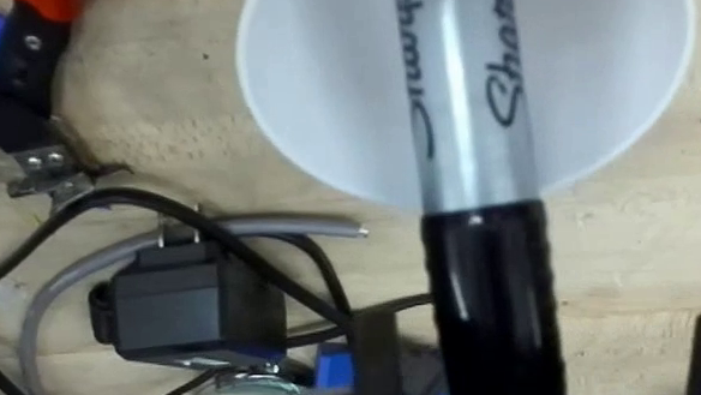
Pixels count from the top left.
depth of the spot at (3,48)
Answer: 240 millimeters
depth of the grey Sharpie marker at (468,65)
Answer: 144 millimeters
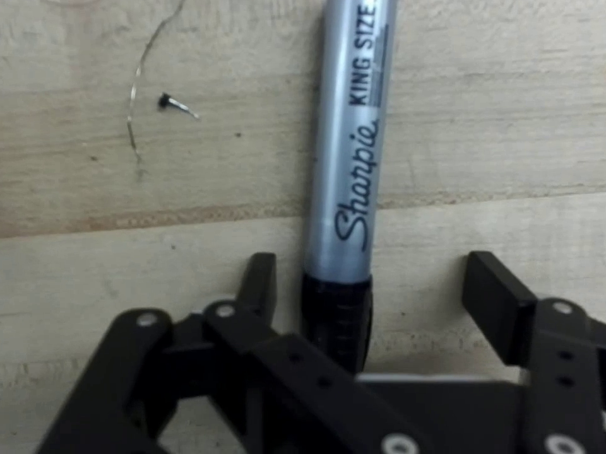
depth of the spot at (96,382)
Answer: 90 millimeters
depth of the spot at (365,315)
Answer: 151 millimeters
